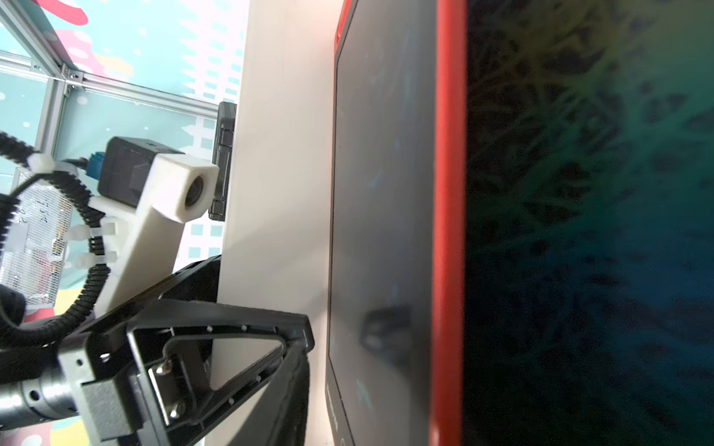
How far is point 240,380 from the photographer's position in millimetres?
150

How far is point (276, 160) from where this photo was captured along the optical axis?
6.20 inches

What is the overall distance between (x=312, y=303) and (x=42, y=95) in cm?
94.7

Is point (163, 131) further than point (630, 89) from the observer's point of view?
Yes

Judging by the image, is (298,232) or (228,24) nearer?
(298,232)

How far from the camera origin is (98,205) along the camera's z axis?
154 millimetres

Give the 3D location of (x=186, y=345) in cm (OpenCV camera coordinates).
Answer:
(-8.3, 5.5, 14.5)

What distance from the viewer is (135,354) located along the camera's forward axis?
0.132 meters

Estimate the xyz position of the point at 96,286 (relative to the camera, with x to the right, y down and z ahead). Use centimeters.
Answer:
(-14.1, 3.2, 16.1)

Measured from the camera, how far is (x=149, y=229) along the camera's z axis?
15.7cm

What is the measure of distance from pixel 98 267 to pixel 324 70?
16.4cm

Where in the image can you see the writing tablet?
[379,178]

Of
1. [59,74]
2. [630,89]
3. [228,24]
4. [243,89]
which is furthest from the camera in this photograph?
[59,74]

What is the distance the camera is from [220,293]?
15.2 cm

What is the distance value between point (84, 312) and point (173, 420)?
0.247 ft

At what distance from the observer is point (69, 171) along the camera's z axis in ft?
0.496

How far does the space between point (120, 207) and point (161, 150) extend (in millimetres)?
35

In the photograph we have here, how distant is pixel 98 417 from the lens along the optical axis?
0.437 feet
